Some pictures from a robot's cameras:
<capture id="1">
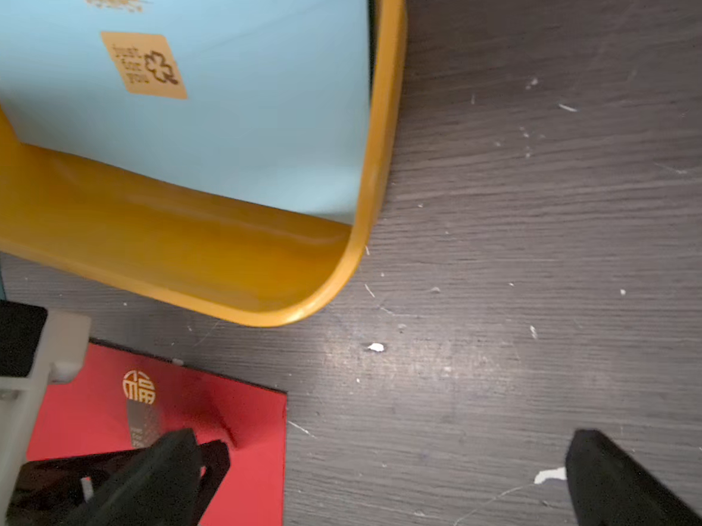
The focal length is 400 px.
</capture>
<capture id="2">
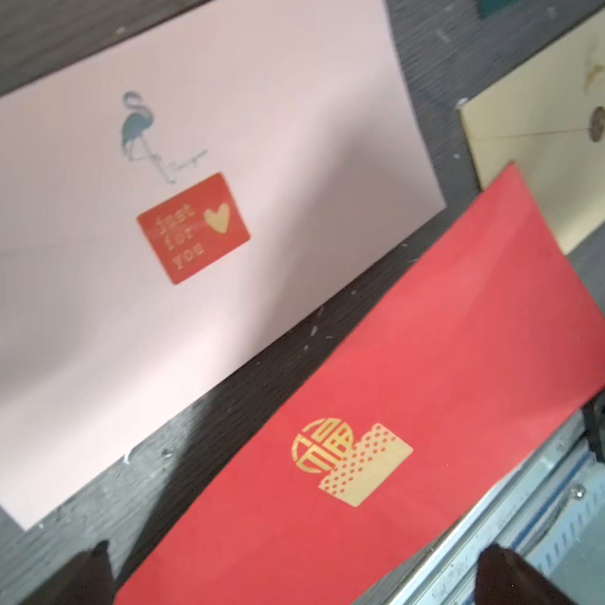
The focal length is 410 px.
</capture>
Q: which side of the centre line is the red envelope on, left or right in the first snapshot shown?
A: Left
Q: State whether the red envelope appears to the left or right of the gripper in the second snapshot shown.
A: Right
